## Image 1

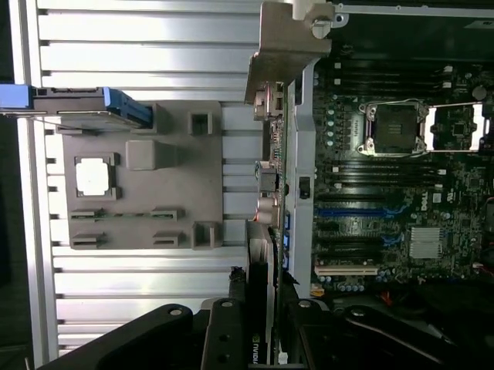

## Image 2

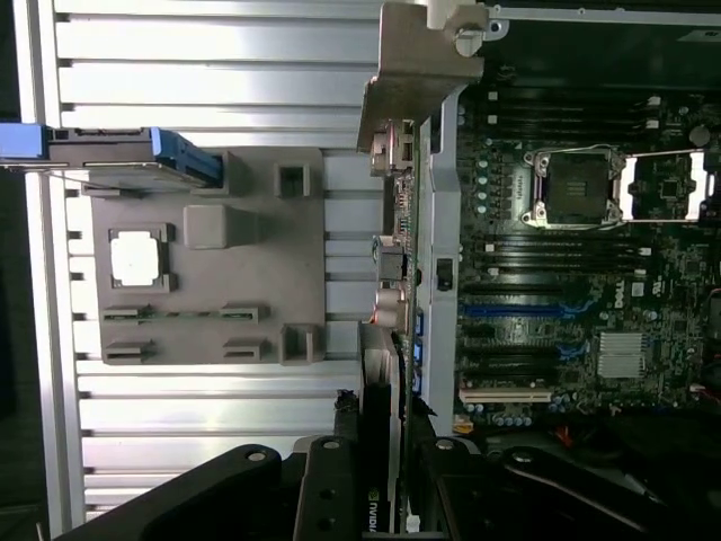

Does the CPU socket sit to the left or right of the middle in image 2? right
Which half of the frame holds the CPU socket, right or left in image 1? right
